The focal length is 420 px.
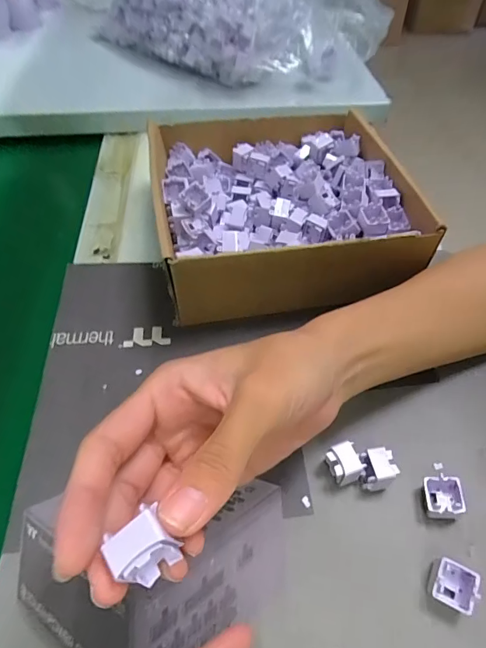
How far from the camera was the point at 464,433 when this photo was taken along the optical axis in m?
0.27

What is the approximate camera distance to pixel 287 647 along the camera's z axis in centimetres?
20.4

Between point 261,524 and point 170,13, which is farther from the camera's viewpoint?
point 170,13

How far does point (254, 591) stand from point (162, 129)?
15.06 inches

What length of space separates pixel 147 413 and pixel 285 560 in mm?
123

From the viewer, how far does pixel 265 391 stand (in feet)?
0.55

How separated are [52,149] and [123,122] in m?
0.09

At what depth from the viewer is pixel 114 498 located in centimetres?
17.0

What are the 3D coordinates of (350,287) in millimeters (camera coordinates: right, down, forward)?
(84, -29, 323)

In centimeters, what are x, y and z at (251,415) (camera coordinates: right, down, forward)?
(0.4, 3.6, 16.2)

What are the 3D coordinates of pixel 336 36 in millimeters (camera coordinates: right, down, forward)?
(118, -361, 525)

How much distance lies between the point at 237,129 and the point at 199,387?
33.1cm

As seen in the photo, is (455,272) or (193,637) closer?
(193,637)

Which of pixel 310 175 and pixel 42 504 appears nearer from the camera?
pixel 42 504

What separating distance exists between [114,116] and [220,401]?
0.44 meters

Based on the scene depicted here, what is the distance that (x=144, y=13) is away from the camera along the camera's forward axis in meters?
0.55

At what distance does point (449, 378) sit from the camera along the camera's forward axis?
0.30 meters

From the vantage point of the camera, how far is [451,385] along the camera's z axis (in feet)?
0.97

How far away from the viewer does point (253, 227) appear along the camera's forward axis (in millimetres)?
369

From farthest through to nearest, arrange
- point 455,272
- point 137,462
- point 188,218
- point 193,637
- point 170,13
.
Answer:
point 170,13 → point 188,218 → point 455,272 → point 193,637 → point 137,462

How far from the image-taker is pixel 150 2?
21.45 inches

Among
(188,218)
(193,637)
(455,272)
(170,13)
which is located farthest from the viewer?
(170,13)

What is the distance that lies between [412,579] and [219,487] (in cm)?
14.4
